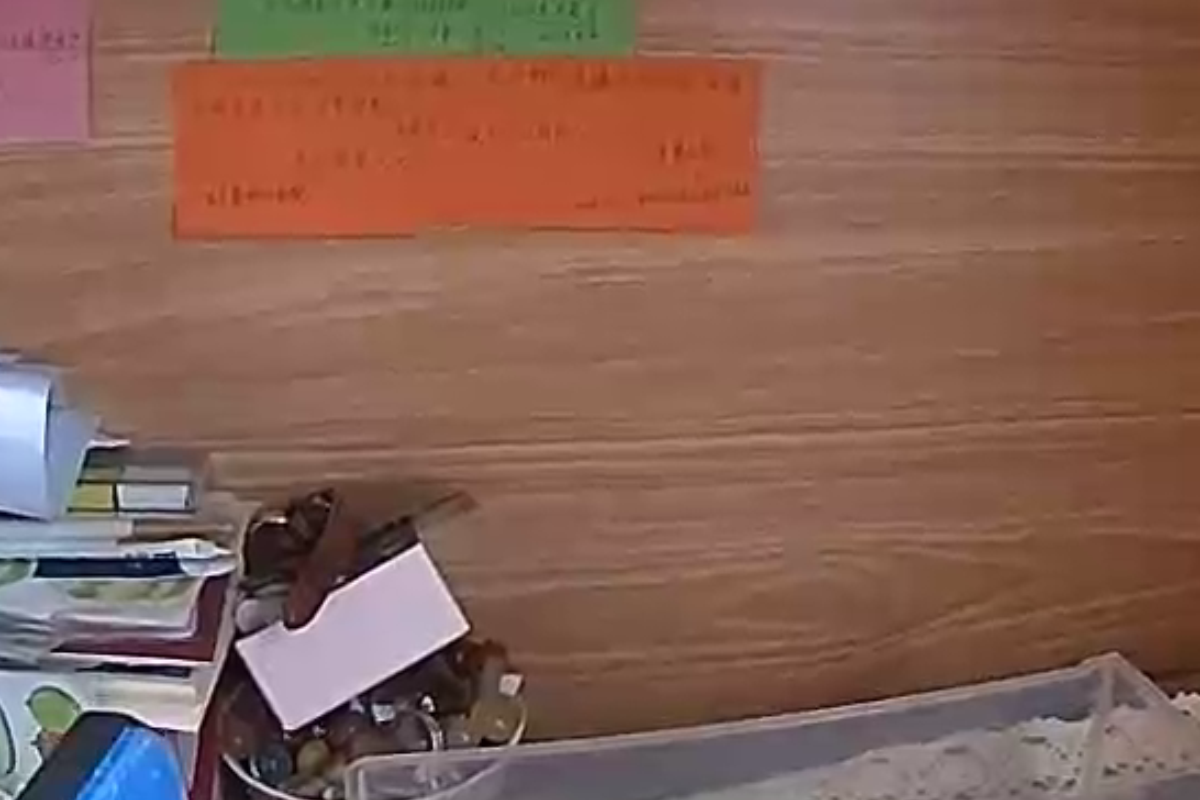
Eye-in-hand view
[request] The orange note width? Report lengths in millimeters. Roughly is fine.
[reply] about 59 millimetres
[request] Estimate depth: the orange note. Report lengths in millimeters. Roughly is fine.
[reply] about 439 millimetres
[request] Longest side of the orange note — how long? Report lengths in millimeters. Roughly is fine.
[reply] about 207 millimetres
